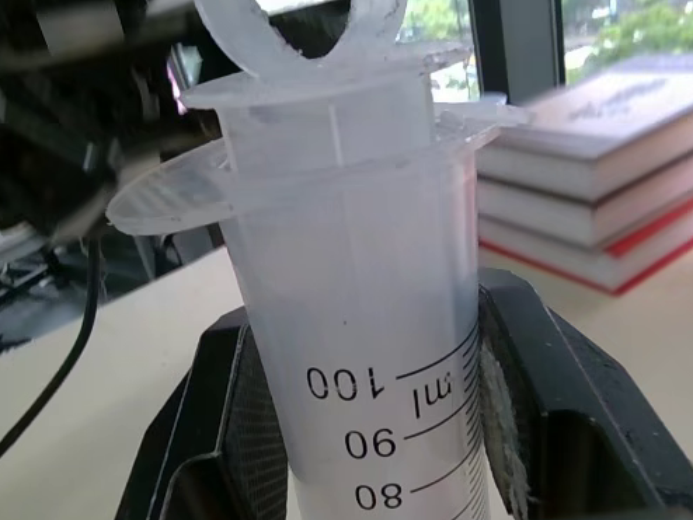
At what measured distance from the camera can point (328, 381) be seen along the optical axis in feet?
0.239

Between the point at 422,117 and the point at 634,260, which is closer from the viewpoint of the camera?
the point at 422,117

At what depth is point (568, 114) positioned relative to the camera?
473 millimetres

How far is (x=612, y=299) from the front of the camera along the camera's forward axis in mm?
420

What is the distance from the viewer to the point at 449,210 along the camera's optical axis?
0.070 meters

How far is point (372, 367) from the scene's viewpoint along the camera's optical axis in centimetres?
7.1

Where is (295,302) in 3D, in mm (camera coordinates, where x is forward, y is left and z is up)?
(70, 7, -5)

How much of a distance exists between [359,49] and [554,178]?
0.384 metres

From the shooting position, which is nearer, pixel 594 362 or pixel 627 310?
pixel 594 362

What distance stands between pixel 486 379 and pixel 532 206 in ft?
1.287

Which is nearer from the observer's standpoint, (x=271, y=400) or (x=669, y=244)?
(x=271, y=400)

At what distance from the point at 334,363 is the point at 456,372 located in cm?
1.7

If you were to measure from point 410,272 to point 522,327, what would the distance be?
18 mm

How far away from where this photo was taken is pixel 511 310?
7.8cm

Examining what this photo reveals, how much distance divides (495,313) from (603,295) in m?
0.391

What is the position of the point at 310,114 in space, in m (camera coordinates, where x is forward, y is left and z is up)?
(0.066, 0.004, 0.017)

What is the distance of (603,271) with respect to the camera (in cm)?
43.1

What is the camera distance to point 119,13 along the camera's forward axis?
0.518 feet

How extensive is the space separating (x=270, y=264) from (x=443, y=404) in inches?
1.22

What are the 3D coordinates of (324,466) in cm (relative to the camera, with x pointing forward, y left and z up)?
(7.9, 0.3, -3.0)

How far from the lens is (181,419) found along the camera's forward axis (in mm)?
66
